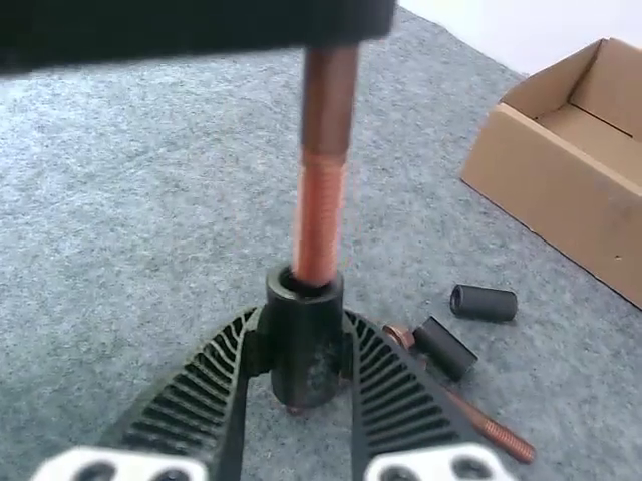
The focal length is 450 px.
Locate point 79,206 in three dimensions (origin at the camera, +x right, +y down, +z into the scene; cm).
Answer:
(-15.5, -2.1, 28.0)

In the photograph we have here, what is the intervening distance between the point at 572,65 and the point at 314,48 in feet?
1.241

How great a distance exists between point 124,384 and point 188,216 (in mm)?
109

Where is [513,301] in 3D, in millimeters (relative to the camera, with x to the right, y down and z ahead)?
(106, 35, 264)

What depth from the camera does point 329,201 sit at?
0.106 meters

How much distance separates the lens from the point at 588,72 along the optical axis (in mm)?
408

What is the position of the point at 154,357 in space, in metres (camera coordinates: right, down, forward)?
(-0.089, 0.059, 0.231)

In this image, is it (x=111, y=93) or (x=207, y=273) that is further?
(x=111, y=93)

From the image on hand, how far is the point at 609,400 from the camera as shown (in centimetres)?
25.2

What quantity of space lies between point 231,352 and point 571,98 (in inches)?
17.37

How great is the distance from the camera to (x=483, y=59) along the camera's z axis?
0.471 metres

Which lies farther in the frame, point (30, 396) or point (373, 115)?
point (373, 115)

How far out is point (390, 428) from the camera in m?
0.085

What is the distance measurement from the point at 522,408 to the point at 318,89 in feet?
0.722

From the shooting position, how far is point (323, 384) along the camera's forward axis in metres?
0.119

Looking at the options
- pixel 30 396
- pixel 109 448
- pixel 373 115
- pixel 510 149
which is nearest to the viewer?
pixel 109 448

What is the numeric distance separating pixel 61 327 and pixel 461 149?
1.001 ft

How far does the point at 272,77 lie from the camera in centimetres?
39.2

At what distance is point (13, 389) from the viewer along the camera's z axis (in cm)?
21.1

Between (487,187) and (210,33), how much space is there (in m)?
0.287

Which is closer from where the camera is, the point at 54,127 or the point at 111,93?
the point at 54,127

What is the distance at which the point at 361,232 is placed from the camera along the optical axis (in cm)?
30.0

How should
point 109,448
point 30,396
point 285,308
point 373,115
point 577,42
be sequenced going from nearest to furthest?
point 109,448 < point 285,308 < point 30,396 < point 373,115 < point 577,42
